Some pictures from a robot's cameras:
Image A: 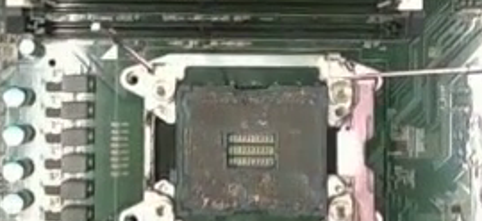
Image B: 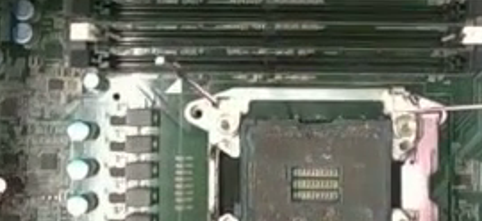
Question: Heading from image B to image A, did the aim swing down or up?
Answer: down

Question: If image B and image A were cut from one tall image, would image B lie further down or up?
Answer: up

